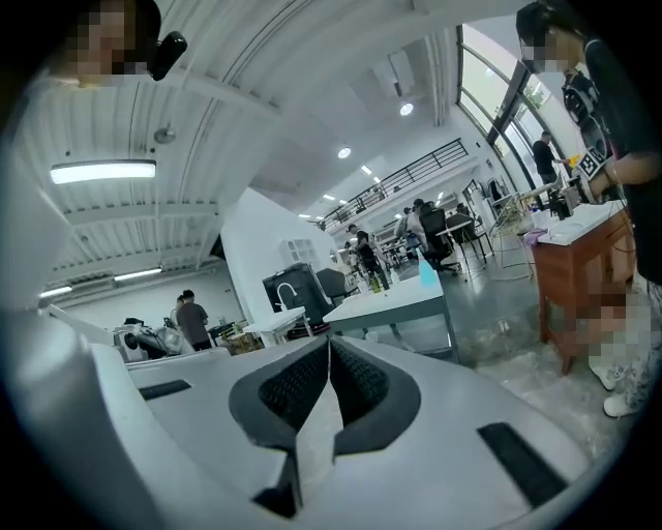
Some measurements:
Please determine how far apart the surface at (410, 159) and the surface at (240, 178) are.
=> around 6511 millimeters
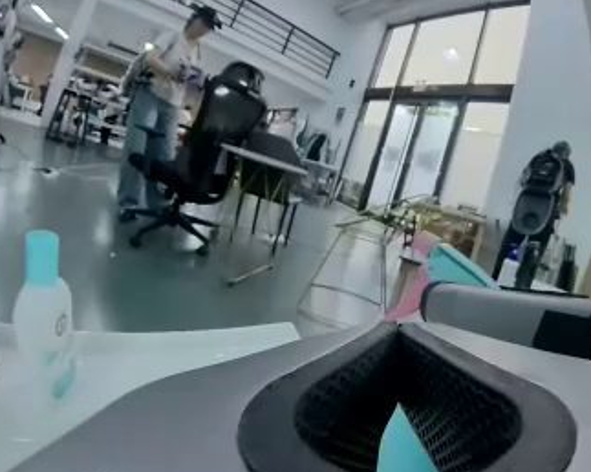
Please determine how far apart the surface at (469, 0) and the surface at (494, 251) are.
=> around 4353 millimeters
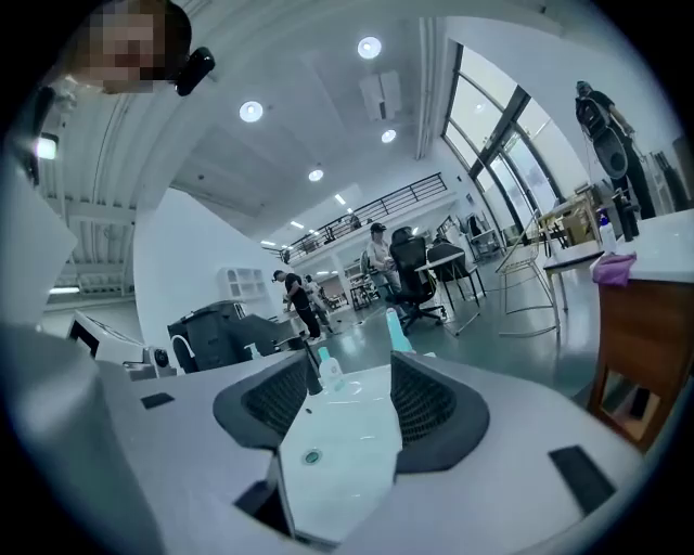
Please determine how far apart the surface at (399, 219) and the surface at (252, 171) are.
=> around 5435 millimeters
